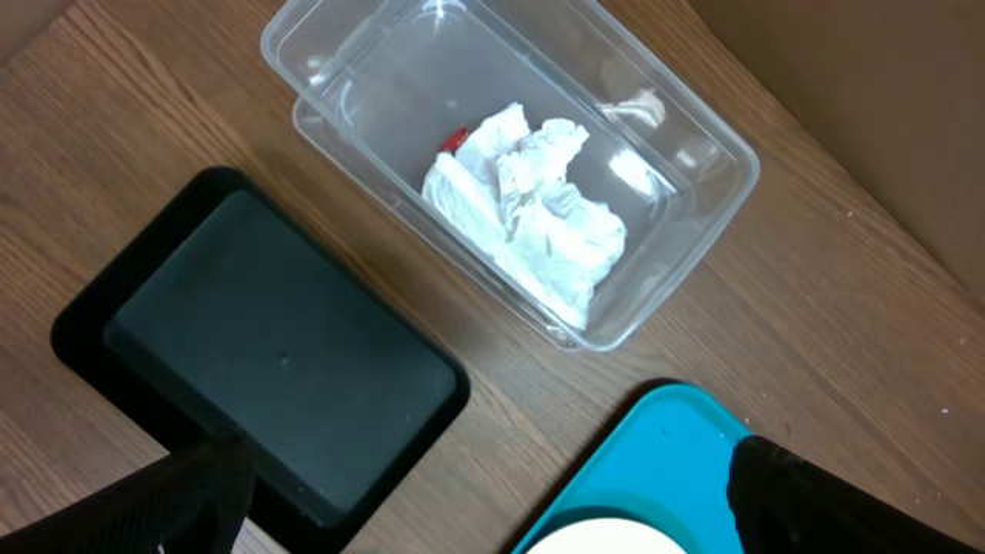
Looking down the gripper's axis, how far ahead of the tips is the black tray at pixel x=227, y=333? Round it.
Roughly 11 inches.
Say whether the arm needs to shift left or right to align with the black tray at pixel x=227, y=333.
For the black tray at pixel x=227, y=333, it's left.
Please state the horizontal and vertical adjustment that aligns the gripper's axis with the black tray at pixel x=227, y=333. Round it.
Shift 9 inches to the left and 6 inches down.
